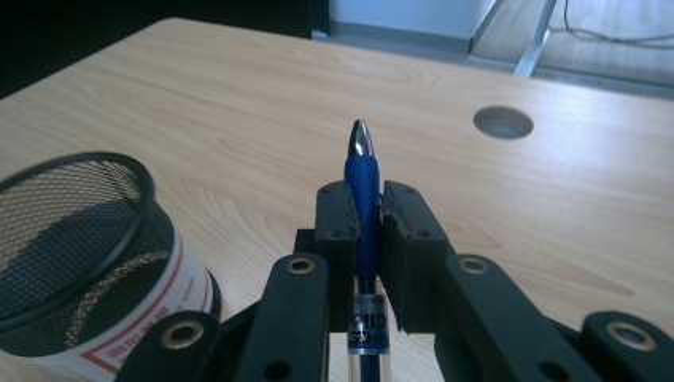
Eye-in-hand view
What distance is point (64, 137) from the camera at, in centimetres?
Point (64, 137) sits about 35.7 cm away.

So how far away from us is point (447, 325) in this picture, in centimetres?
I'd say 7.0 cm.

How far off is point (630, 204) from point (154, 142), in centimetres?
The distance is about 39.6 cm.

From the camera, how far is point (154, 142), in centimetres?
33.5 cm, roughly.

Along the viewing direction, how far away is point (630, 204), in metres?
It's about 0.236 m away.

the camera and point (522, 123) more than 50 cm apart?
no

